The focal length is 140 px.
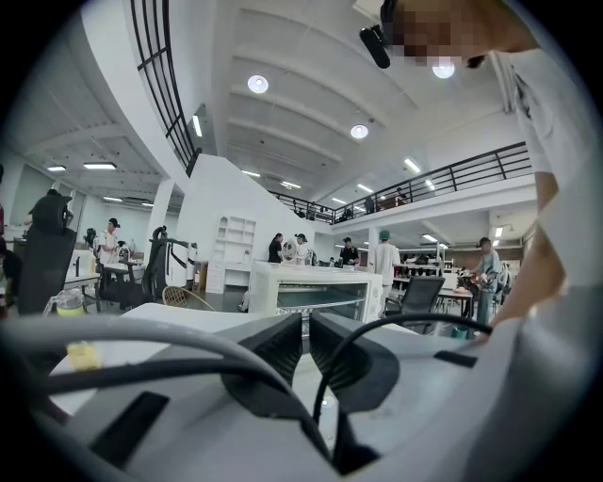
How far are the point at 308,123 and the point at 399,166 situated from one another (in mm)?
4121

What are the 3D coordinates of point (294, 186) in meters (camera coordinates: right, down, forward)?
(-0.545, -3.403, 8.479)

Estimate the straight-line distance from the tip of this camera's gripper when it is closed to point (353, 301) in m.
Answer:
0.396

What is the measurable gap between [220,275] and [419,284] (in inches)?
138.98

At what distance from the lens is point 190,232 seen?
3.001 m

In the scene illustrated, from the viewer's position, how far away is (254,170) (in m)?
7.354

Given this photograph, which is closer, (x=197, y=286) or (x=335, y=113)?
(x=197, y=286)

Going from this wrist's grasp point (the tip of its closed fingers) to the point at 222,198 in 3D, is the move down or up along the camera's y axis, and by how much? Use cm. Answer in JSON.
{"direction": "up", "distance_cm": 120.0}

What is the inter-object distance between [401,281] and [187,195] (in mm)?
6713

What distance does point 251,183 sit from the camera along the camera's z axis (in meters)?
3.721

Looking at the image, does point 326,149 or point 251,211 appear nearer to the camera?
point 251,211

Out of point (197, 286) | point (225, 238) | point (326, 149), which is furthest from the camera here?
point (326, 149)

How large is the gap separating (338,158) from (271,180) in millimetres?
4153

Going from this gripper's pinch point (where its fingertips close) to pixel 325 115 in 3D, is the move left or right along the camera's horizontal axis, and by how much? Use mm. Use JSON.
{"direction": "right", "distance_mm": 790}

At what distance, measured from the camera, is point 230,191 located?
3463mm

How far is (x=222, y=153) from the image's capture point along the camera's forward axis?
17.393ft

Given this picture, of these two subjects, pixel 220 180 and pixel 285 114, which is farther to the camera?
pixel 285 114

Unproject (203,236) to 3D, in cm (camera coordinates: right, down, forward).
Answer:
(-247.7, -11.5, 312.1)

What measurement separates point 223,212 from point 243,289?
6.891ft

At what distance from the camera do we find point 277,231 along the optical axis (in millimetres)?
3957

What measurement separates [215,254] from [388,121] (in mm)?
6929

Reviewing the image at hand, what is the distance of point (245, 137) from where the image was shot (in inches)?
201.73

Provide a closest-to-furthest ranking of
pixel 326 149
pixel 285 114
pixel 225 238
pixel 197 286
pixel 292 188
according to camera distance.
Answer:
pixel 197 286 → pixel 225 238 → pixel 285 114 → pixel 326 149 → pixel 292 188

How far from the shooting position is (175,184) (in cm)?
248.4

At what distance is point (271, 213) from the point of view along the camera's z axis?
3.923m

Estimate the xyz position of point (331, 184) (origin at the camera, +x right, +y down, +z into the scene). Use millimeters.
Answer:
(1531, -3147, 7365)

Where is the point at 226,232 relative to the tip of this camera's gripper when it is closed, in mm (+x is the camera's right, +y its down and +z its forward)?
(-1936, -264, 3203)
